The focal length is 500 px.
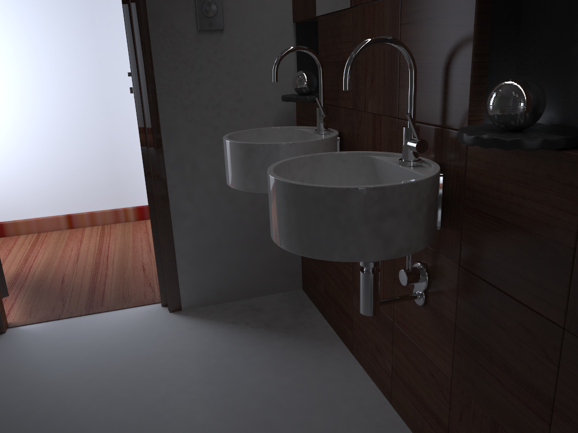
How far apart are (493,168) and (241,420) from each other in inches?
44.6

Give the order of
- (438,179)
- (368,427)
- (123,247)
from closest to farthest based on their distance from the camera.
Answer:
(438,179)
(368,427)
(123,247)

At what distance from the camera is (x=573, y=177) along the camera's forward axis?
849 millimetres

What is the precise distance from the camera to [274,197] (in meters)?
1.16

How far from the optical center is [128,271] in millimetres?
2854

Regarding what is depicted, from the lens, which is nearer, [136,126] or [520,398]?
[520,398]

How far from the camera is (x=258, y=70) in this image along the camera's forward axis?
2.18 meters

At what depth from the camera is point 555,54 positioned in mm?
994

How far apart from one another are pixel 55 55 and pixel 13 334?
6.44 ft

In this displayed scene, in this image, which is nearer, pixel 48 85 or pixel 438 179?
pixel 438 179

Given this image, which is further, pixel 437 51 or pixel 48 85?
pixel 48 85

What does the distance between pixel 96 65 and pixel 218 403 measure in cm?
261

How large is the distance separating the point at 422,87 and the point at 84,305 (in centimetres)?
196

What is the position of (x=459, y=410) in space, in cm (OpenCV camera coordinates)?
(44, 50, 128)

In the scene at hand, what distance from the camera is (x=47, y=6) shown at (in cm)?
324

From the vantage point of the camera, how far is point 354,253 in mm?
1071

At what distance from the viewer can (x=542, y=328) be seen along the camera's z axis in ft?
3.15

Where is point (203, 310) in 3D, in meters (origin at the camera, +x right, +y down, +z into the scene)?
(-0.41, 0.45, 2.37)

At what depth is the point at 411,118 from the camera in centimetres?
118

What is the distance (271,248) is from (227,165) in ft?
2.53

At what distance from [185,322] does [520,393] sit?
1563 mm

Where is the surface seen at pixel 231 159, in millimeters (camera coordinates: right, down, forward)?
(-198, -194, 1713)

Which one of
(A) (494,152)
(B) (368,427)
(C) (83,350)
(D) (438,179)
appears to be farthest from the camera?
(C) (83,350)
